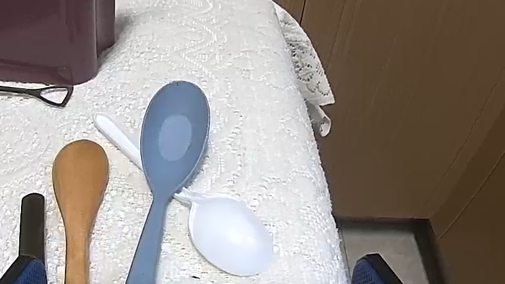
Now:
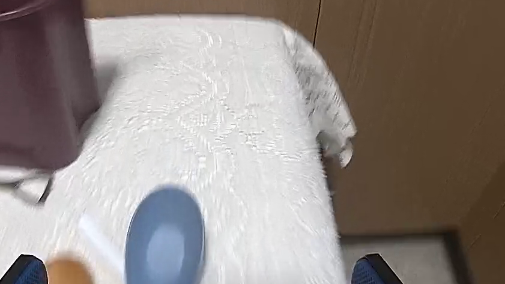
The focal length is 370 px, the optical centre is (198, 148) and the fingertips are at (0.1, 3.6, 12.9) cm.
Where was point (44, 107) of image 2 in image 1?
[74, 28]
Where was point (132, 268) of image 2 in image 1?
[145, 145]
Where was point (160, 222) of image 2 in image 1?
[171, 110]
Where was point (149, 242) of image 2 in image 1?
[161, 126]
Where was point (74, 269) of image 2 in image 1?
[91, 148]
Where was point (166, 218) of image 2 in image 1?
[177, 107]
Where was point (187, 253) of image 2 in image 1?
[194, 137]
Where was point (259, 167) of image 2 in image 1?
[253, 92]
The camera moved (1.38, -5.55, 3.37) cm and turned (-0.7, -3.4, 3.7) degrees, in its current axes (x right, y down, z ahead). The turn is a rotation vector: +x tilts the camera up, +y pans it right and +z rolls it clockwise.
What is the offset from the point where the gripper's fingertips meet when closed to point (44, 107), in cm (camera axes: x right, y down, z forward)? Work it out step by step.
Match in image 1: (74, 28)
Lens distortion: too large to triangulate
Estimated depth ≈ 18.6 cm
Right of the camera ≈ -8.3 cm
Down from the camera ≈ -2.2 cm
From the fingertips = (right, down, depth) - fingertips = (-8.3, -2.2, 18.6) - (0.1, 3.6, 12.9) = (-8.4, -5.8, 5.7) cm
Between the fingers? no
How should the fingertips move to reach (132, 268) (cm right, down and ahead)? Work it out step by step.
Match in image 1: (145, 145)
Lens distortion: small
With the camera's turn undone = (145, 145) rotated by (0.7, 3.4, -3.7) degrees = (167, 143)
Shift in y = 143 - 268 = -125 px
Pixels from centre = 143 - 148 = -5 px
Depth = (focal length · move down - pixels from centre · move ahead) / shift = (370 · (-5.55) - (-5) · 3.37) / (-125) = (-2053.5 - (-16.85)) / (-125) = -2036.65 / (-125) = 16.3 cm
Right of the camera ≈ -3.1 cm
Down from the camera ≈ 5.5 cm
From the fingertips = (right, down, depth) - fingertips = (-3.1, 5.5, 16.3) - (0.1, 3.6, 12.9) = (-3.2, 1.9, 3.4) cm
Between the fingers? no
